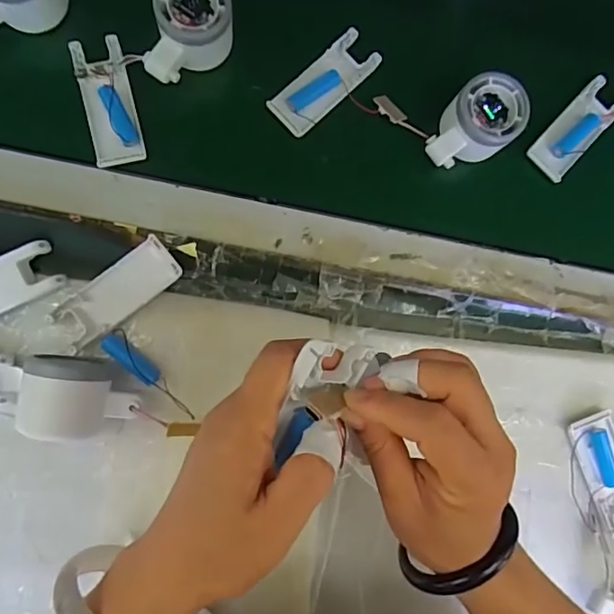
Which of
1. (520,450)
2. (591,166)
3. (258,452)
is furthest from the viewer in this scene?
(591,166)

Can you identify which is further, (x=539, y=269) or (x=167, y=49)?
(x=539, y=269)

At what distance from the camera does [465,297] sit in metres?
0.452

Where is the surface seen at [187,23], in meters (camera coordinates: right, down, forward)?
(-0.092, -0.217, 0.404)

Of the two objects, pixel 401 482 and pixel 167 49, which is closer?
pixel 401 482

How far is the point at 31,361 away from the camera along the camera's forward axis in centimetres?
37.2

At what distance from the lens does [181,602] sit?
226 mm

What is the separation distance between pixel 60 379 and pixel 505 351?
1.155 ft

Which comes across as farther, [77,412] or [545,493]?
[545,493]

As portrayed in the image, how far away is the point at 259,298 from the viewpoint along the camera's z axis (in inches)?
17.10

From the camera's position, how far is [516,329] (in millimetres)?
463

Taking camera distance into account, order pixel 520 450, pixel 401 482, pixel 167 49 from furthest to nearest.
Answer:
pixel 520 450
pixel 167 49
pixel 401 482

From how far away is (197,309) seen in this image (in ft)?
1.383

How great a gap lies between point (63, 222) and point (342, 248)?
0.739ft

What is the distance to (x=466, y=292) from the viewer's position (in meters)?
0.452

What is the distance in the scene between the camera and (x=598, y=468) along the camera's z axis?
0.454 m

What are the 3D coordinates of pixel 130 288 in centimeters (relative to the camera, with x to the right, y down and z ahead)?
(-13.9, -1.4, 41.3)

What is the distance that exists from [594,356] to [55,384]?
433 mm

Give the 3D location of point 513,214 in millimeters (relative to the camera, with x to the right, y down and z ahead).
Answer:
(222, -99, 565)

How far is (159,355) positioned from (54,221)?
0.132m

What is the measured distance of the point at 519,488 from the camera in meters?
0.460

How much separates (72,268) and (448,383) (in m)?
0.319

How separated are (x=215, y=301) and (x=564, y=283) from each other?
30.8 centimetres
